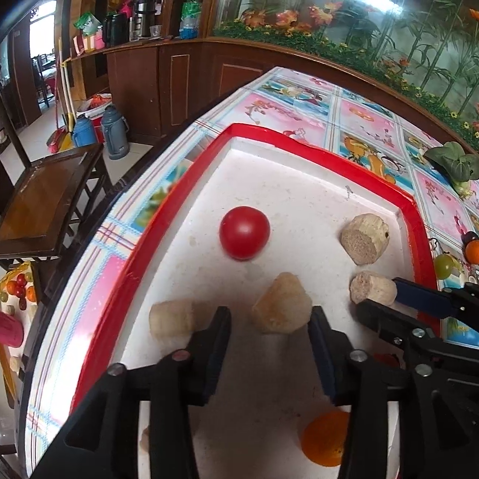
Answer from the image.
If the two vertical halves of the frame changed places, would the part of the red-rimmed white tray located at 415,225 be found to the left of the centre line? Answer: Yes.
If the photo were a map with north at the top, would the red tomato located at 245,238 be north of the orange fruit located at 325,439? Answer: Yes.
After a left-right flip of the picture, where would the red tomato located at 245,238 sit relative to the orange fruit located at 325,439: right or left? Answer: Right.
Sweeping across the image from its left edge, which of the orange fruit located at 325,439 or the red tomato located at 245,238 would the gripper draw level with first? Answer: The red tomato.
